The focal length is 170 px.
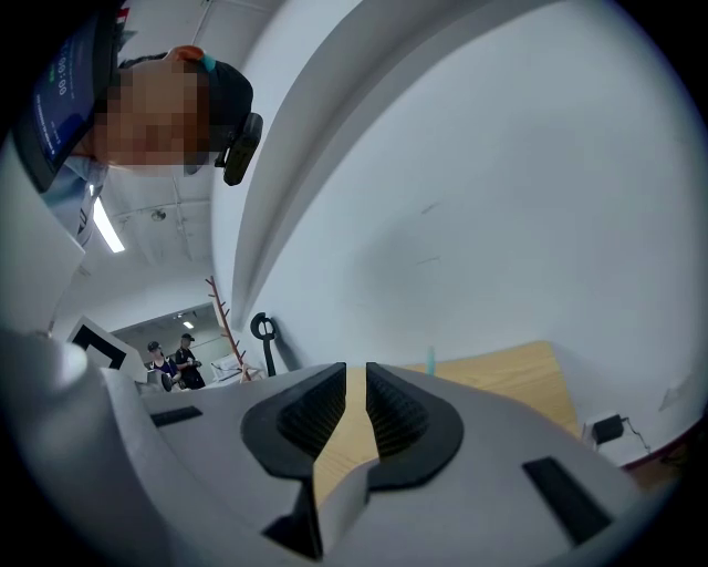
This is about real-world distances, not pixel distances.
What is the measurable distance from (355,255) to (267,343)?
0.779 meters

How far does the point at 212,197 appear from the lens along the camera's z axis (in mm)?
1388

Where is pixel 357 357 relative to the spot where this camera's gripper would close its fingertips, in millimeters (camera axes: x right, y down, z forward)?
(15, 217, 456)

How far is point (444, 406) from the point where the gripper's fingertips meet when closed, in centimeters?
6.8

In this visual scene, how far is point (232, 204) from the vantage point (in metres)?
0.688

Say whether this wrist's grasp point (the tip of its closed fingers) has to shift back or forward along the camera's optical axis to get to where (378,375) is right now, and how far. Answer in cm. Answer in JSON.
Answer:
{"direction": "back", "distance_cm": 1.8}

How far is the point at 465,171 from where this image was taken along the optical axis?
0.806ft

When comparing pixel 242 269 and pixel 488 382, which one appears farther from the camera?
pixel 242 269

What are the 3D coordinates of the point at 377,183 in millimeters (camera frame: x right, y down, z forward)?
(54, -238, 371)

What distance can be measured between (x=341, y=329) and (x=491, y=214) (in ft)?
1.784

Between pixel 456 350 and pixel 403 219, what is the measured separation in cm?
32.0

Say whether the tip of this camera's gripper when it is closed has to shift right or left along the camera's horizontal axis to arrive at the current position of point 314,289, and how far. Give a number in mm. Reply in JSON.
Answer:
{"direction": "left", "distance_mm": 154}

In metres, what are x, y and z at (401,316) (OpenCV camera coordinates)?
(0.116, 0.089, 0.413)

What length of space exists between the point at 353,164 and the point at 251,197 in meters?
0.423

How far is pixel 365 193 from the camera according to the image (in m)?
0.399

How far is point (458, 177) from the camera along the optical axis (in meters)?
0.257

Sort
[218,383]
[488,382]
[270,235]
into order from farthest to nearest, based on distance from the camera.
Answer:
[218,383]
[270,235]
[488,382]

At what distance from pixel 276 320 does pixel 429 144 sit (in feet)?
3.864

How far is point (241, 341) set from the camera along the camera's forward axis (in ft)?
8.953

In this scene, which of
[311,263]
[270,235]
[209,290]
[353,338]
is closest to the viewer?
[353,338]

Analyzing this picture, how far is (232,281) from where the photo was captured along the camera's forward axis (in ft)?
3.606

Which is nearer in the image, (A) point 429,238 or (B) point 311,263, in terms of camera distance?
(A) point 429,238

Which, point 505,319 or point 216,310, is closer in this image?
point 505,319

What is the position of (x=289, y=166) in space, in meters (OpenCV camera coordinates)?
(-0.238, -0.412, 0.508)

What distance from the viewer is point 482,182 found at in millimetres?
231

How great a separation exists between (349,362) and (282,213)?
27.52 inches

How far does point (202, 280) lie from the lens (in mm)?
2670
